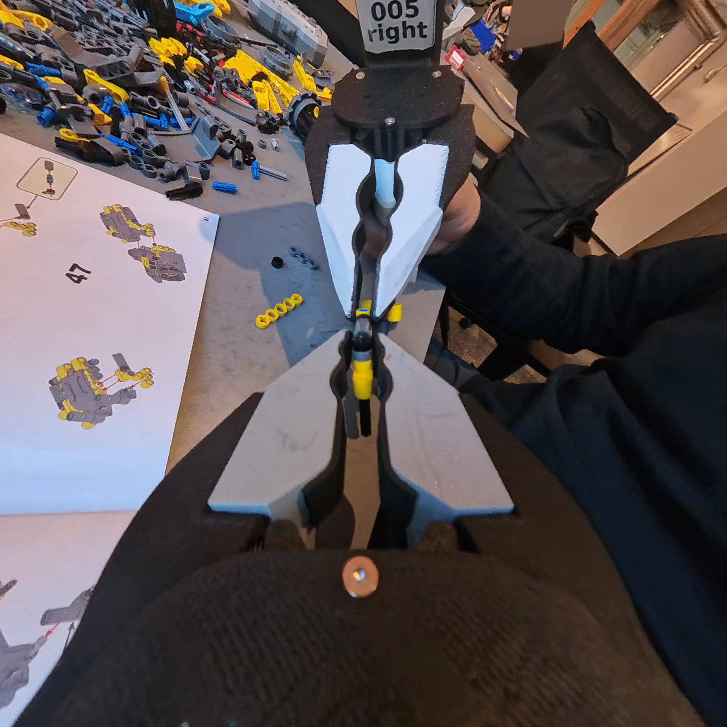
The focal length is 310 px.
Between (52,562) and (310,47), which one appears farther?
(310,47)

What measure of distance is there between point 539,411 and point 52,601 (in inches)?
10.95

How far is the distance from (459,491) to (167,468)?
4.63 inches

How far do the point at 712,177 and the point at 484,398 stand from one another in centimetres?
547.4

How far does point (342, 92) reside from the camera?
0.578ft

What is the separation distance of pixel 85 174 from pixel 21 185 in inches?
1.20

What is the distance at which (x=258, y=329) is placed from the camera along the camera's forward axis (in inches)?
7.08

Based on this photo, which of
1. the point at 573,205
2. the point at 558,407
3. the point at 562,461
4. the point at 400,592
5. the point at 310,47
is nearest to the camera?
the point at 400,592

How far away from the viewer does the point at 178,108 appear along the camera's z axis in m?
0.230

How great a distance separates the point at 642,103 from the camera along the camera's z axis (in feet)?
3.267

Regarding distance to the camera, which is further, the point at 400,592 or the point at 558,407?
the point at 558,407

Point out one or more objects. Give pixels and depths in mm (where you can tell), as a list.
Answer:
- black rod [365,413]: 135 mm
- black ring [277,261]
- yellow sleeve [362,377]: 120 mm
- loose yellow five-hole strip [278,310]: 190 mm
- open instruction booklet [98,314]: 133 mm
- grey table [244,354]: 168 mm

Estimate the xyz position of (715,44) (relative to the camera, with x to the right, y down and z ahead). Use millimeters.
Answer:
(4492, -4076, 3893)

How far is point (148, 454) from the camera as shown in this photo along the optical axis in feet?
0.377

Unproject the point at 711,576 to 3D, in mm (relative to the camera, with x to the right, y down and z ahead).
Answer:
(171, 105, 150)

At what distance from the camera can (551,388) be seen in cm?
26.2

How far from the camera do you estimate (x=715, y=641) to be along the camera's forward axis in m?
0.141

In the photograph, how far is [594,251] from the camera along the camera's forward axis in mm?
4126
